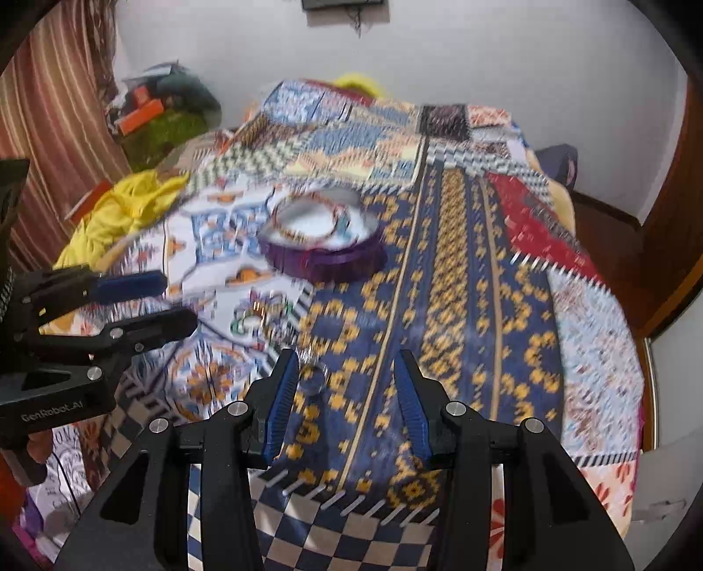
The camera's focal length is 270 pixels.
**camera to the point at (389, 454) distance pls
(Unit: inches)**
4.7 inches

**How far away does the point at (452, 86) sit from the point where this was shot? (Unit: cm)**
98.4 centimeters

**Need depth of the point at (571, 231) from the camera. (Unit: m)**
0.346 meters

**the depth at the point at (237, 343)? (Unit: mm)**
176 millimeters

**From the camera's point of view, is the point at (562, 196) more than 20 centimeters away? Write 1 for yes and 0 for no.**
1

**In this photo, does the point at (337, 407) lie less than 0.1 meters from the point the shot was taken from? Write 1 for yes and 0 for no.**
0

